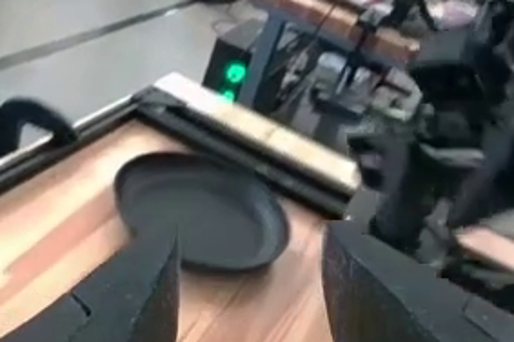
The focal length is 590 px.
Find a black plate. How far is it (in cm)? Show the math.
Pixel: (202, 213)
Edges: (120, 171), (282, 252)
Size in pixels = sqrt((282 - 120)**2 + (252 - 171)**2) = 181 px
Real size ~ 19.3 cm
Distance from the camera = focal length * real size / size in pixels = 590 * 19.3 / 181 = 62.9 cm
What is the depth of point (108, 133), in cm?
73.4
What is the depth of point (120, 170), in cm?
63.5
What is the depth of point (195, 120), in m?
0.81
